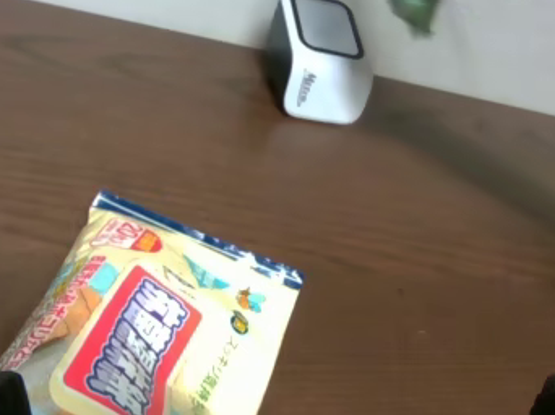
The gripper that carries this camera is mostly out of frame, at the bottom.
The packet sits on which side of the fingers, left or right? Tell me briefly. -> Left!
How far forward, along the gripper's axis, is the packet from the tips of the jaws, in centimeters? No need to be exact. Tell me briefly. -> 10 centimeters in the pointing direction.
